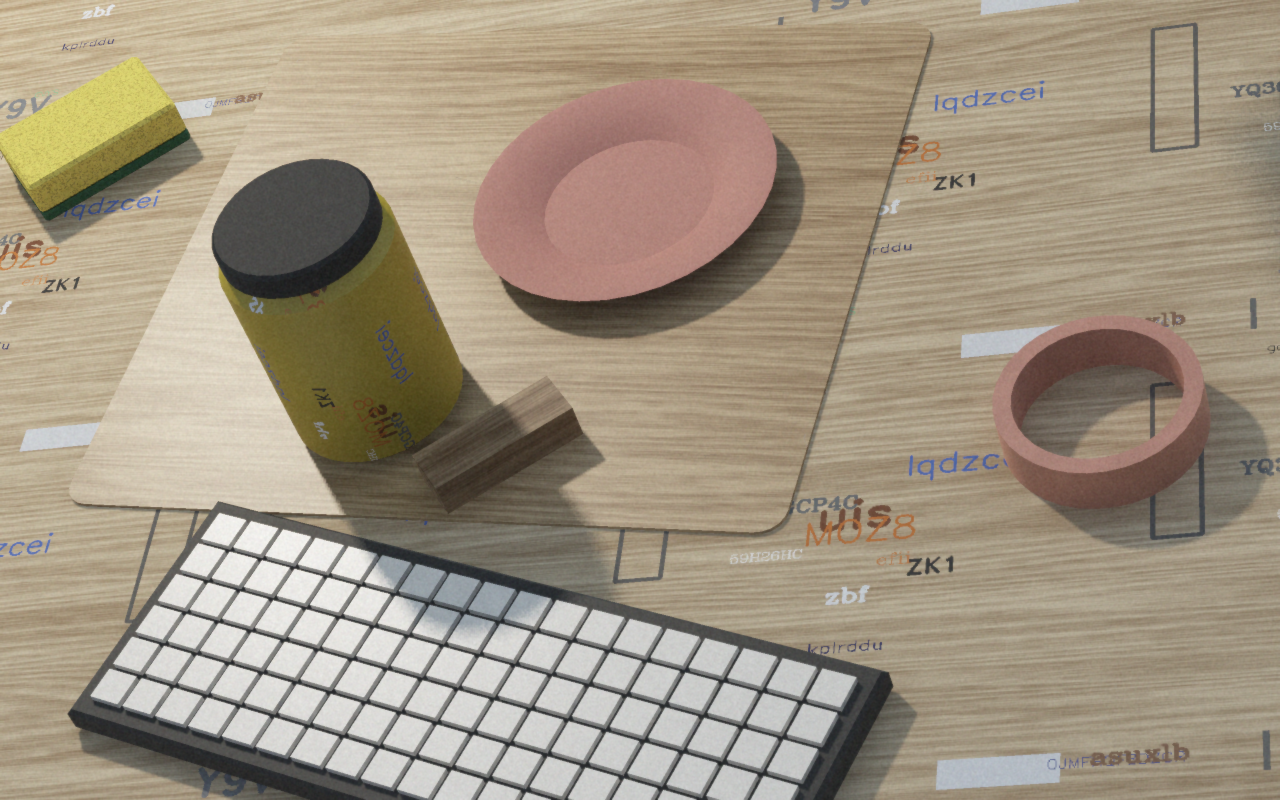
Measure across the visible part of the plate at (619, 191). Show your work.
Real size ≈ 15.7 cm
Opposite edges: (480, 251), (769, 128)
Size in the image = sqrt((769 - 480)^2 + (251 - 128)^2) = 314 px
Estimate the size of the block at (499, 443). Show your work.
Real size ≈ 7.5 cm
Opposite edges: (428, 485), (568, 403)
Size in the image = sqrt((568 - 428)^2 + (485 - 403)^2) = 162 px
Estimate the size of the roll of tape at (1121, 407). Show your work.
Real size ≈ 9.1 cm
Opposite edges: (999, 435), (1205, 388)
Size in the image = sqrt((1205 - 999)^2 + (435 - 388)^2) = 211 px
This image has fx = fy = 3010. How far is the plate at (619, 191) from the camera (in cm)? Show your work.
Distance from the camera = focal length * real size / size in the image = 3010 * 15.7 / 314 = 150.5 cm
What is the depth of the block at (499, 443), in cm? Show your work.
Distance from the camera = focal length * real size / size in the image = 3010 * 7.5 / 162 = 139.4 cm
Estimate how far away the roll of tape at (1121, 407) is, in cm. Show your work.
Distance from the camera = focal length * real size / size in the image = 3010 * 9.1 / 211 = 129.8 cm
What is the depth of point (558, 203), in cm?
152.1
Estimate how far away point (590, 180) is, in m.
1.53
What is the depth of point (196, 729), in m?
1.33
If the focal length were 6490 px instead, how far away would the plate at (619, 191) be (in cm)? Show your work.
Distance from the camera = focal length * real size / size in the image = 6490 * 15.7 / 314 = 324.5 cm
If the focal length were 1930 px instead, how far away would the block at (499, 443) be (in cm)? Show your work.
Distance from the camera = focal length * real size / size in the image = 1930 * 7.5 / 162 = 89.4 cm
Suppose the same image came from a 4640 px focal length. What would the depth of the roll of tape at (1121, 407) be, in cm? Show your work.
Distance from the camera = focal length * real size / size in the image = 4640 * 9.1 / 211 = 200.1 cm
